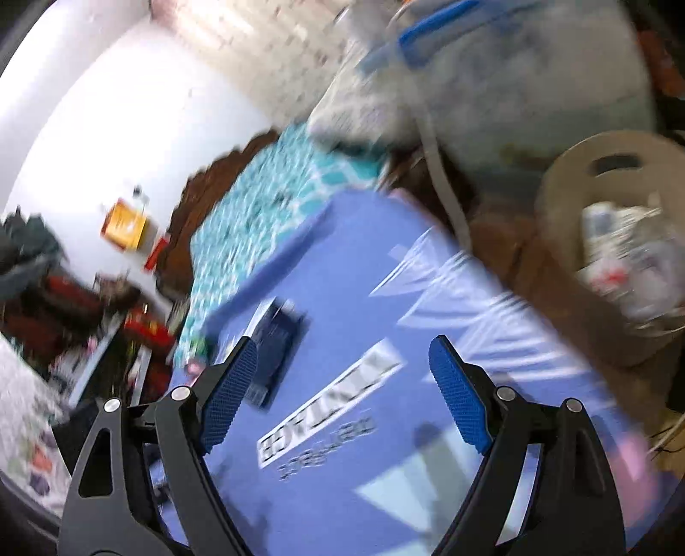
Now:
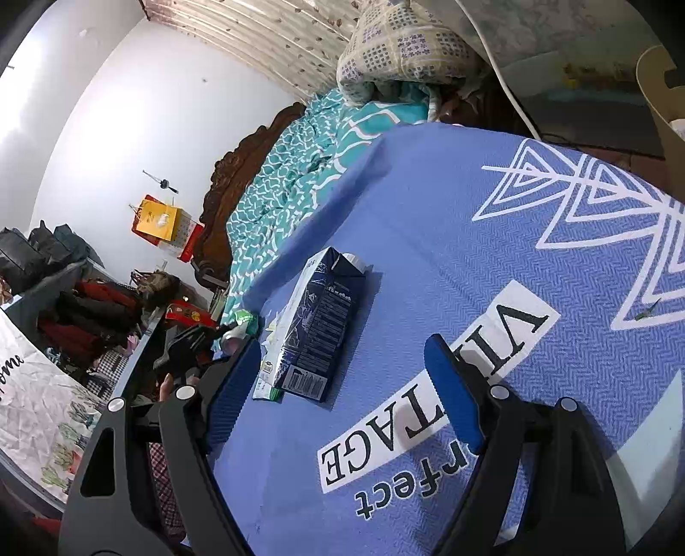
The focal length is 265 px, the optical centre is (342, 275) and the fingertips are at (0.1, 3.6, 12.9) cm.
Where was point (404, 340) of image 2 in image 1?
[315, 369]
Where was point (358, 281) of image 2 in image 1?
[293, 325]
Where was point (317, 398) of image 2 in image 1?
[259, 404]
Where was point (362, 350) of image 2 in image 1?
[291, 373]
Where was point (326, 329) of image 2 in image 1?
[268, 357]
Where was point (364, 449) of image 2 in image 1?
[286, 437]
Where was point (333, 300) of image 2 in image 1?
[274, 337]
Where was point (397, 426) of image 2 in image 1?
[306, 421]
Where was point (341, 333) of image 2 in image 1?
[278, 360]
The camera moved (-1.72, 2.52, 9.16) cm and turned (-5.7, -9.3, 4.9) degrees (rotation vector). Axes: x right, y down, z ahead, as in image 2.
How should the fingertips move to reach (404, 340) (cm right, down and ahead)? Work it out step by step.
Same point in image 1: (315, 369)
Lens distortion: too large to triangulate
Depth by eye ~ 16.1 cm
Right of the camera ~ 3.9 cm
Down from the camera ~ 4.1 cm
Offset = (right, down, depth) - fingertips = (3.9, 4.1, 16.1) - (0.1, 3.6, 12.9) = (3.8, 0.5, 3.2) cm
Between the fingers? no
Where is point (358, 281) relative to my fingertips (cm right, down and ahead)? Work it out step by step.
Same point in image 1: (293, 325)
Lens distortion: too large to triangulate
Depth by eye ~ 23.1 cm
Right of the camera = (x - centre x) * depth / focal length = (358 - 342) * 23.1 / 265 = 1.4 cm
Down from the camera = (y - centre y) * depth / focal length = (281 - 275) * 23.1 / 265 = 0.5 cm
Offset = (right, down, depth) - fingertips = (1.4, 0.5, 23.1) - (0.1, 3.6, 12.9) = (1.3, -3.1, 10.2) cm
Between the fingers? no
